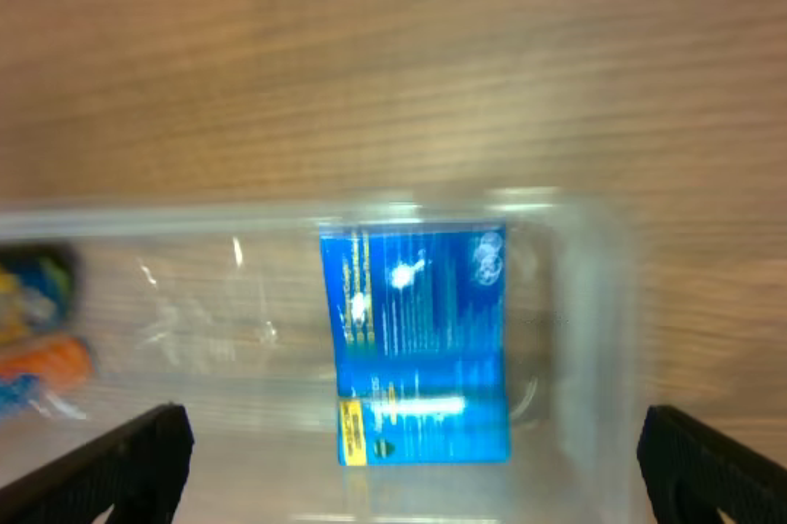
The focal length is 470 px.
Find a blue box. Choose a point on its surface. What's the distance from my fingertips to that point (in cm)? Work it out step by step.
Where the fingertips would meet: at (407, 433), depth ~ 9.5 cm
Blue box: at (414, 277), depth ~ 20.6 cm
Ahead = object depth - fingertip depth = 20.6 - 9.5 = 11.1 cm
Right of the fingertips ~ 0.3 cm
Down from the fingertips ~ -2.7 cm
Distance = sqrt(ahead**2 + right**2 + down**2) = sqrt(11.1**2 + 0.3**2 + (-2.7)**2) = 11.4 cm
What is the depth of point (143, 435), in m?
0.080
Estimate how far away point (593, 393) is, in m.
0.245
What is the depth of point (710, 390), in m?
0.238
